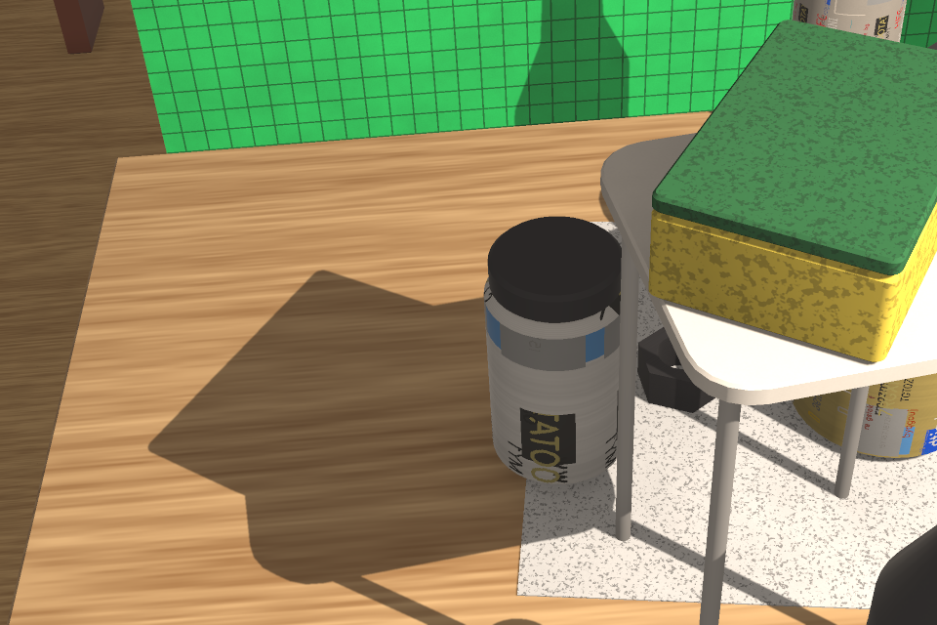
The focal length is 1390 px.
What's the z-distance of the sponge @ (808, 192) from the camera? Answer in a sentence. The range from the camera to the sponge @ (808, 192) is 40.0 cm.
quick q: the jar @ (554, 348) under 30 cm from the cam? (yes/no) no
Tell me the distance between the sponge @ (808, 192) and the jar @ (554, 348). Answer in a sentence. Taking depth into account, the sponge @ (808, 192) and the jar @ (554, 348) are 19.3 cm apart.
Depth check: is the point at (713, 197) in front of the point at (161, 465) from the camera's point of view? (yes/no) yes
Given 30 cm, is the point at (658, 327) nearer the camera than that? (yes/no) no
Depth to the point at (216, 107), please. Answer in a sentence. The point at (216, 107) sits 105.4 cm from the camera.
